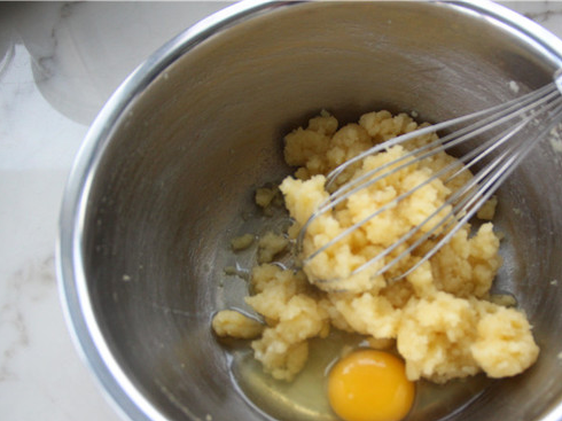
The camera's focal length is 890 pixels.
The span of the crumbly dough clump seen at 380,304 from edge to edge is 4 inches.
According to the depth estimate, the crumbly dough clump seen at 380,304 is 14 inches from the camera.
